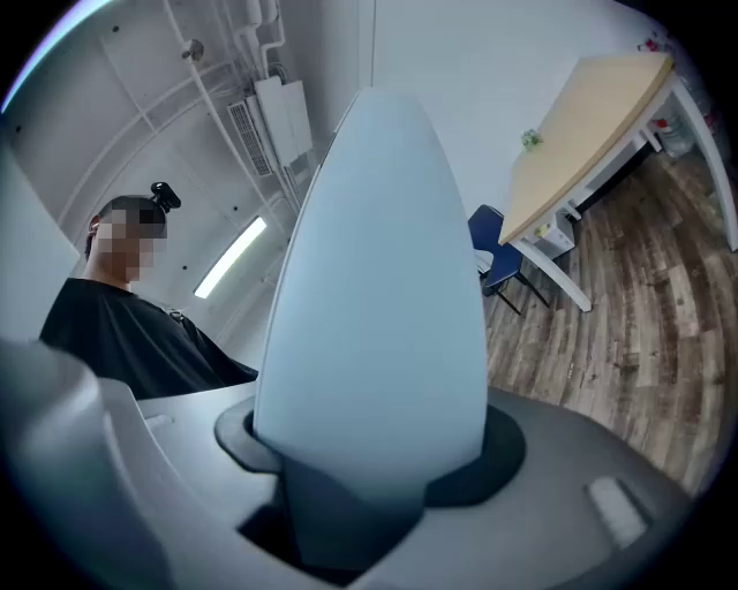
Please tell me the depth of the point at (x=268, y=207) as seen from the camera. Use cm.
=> 240.5 centimetres
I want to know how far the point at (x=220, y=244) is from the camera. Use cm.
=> 241.9 centimetres
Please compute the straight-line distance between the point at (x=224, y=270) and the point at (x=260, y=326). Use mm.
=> 1670 millimetres
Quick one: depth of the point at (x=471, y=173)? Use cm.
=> 143.4 centimetres
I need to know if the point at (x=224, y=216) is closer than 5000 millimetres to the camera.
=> yes
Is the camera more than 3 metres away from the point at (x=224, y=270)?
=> no
